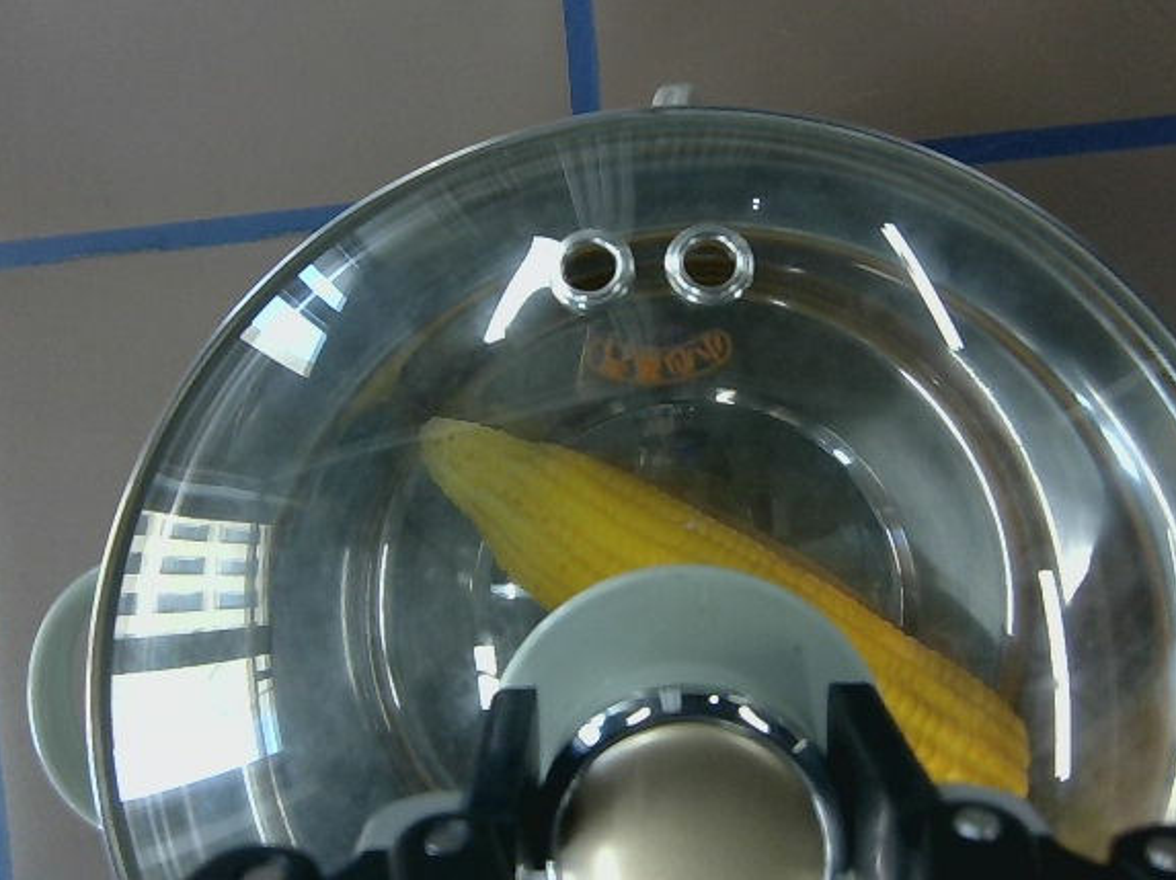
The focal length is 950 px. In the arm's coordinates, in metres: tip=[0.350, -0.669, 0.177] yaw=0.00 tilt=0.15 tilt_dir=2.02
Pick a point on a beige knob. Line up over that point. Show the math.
Beige knob: at (688, 821)
Where the gripper would land: (682, 737)
Error right in the image ≈ 0.001 m
Error up in the image ≈ -0.002 m
Image right, in the arm's axes = (cos(yaw), sin(yaw)) = (cos(0.00), sin(0.00)) = (1.000, 0.000)
Image up, in the arm's axes = (-sin(yaw), cos(yaw)) = (0.000, 1.000)
Move = error right * image right + error up * image up = 0.001 * (1.000, 0.000) + (-0.002) * (0.000, 1.000) = (0.001, -0.002) m
Target = tip + move = (0.350, -0.669) + (0.001, -0.002) = (0.351, -0.671) m
Distance to move = sqrt(0.001^2 + (-0.002)^2) = 0.002 m
Lined up to begin with (within 0.02 m)? 0.002 < 0.02, so yes
